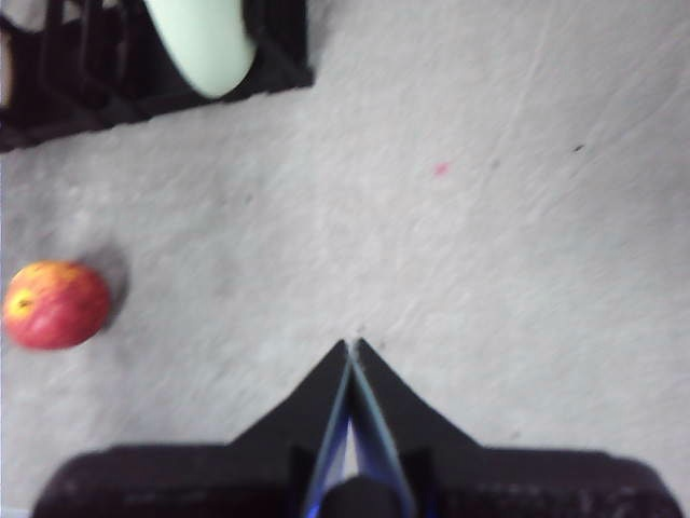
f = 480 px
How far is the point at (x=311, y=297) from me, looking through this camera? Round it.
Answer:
37 cm.
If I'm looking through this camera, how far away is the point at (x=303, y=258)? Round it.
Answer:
38 cm.
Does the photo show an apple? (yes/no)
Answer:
Yes.
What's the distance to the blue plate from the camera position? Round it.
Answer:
Not in frame.
